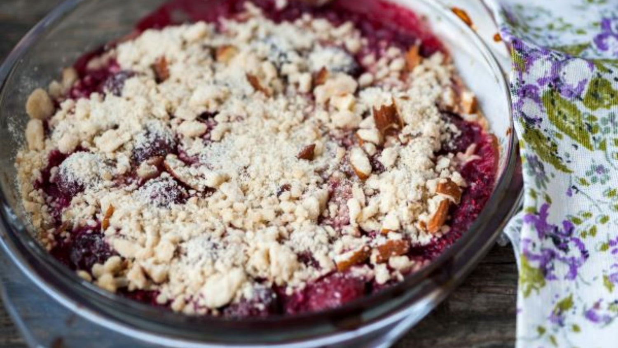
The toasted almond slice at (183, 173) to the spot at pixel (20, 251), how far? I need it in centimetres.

7.2 cm

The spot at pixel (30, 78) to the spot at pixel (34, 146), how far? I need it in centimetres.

3.8 cm

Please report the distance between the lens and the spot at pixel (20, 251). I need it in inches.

16.4 in

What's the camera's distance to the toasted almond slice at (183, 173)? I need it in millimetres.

451 mm

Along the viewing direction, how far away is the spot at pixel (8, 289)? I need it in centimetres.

42.3 cm

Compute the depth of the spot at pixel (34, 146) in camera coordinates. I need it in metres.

0.471 m

